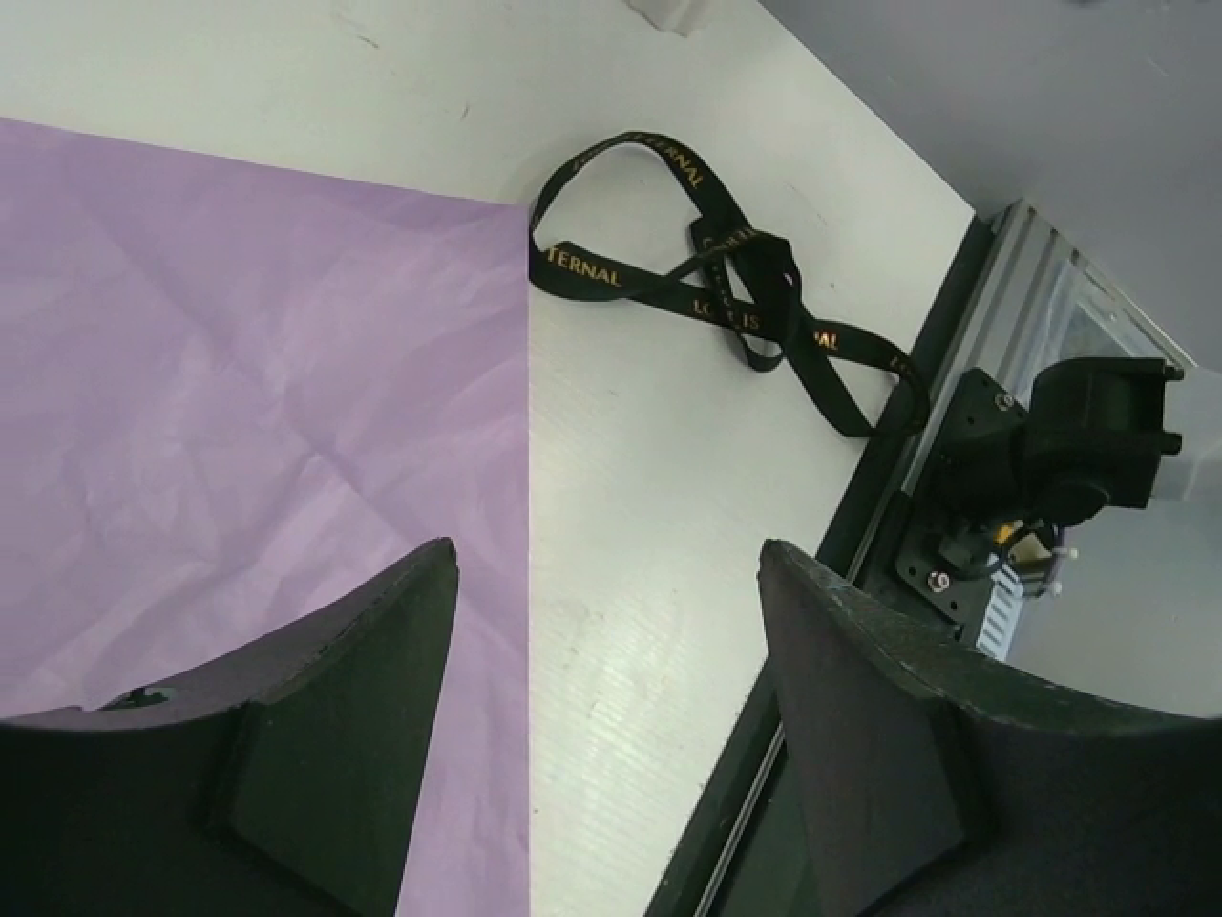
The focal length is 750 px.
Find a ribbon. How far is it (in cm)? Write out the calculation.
Location: (713, 293)
Opposite edges: (545, 185), (912, 361)
Apparent size = √((912 − 545)² + (361 − 185)²) = 407 px
True size ≈ 28.4 cm
Depth = focal length × true size ÷ apparent size = 750 × 28.4 ÷ 407 = 52.3 cm
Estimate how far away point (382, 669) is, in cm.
10.3
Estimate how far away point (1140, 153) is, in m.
0.605
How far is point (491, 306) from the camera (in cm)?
42.1
